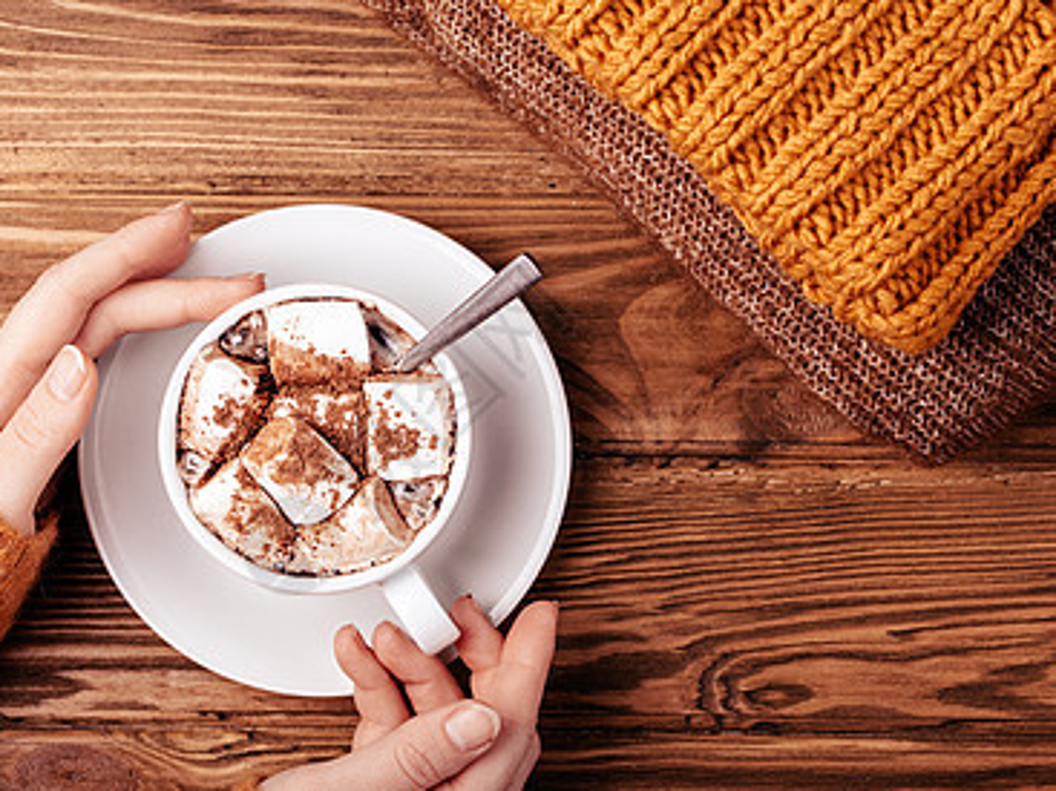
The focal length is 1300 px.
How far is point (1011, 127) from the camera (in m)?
0.358
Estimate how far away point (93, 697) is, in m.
0.457
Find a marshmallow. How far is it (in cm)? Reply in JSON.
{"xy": [300, 470], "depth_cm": 38.2}
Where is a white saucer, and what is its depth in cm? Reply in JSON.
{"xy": [450, 562], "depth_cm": 42.5}
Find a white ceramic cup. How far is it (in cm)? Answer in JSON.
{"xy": [387, 573], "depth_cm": 38.5}
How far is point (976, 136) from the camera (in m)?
0.359
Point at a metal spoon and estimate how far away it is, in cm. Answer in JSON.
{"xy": [473, 312], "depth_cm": 39.3}
